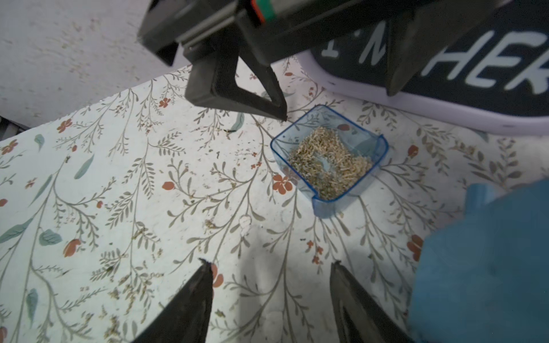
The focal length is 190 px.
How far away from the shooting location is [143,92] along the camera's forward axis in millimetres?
226

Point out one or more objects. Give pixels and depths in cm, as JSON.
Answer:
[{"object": "black sign", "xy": [445, 97], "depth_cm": 12.4}, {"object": "tray", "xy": [328, 160], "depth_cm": 14.5}, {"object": "desk", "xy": [119, 193], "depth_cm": 16.2}]

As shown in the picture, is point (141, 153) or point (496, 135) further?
point (141, 153)

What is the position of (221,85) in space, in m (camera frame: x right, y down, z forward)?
(-0.024, -0.037, 0.093)

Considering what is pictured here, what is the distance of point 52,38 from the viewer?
0.758 feet

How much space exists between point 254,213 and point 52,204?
7.20 inches

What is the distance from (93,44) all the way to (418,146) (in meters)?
0.380

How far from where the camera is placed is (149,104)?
0.213 meters

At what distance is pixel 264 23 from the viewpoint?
0.061m

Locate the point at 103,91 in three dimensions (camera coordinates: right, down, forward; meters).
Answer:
(-0.255, -0.109, 0.290)

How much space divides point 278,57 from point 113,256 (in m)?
0.164

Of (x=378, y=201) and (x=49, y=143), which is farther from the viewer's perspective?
(x=49, y=143)

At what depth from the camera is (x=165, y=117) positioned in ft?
0.650

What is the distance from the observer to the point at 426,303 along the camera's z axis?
3.43 inches

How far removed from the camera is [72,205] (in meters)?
0.163

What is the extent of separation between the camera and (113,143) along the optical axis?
0.192m

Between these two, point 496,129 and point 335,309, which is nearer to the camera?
point 335,309
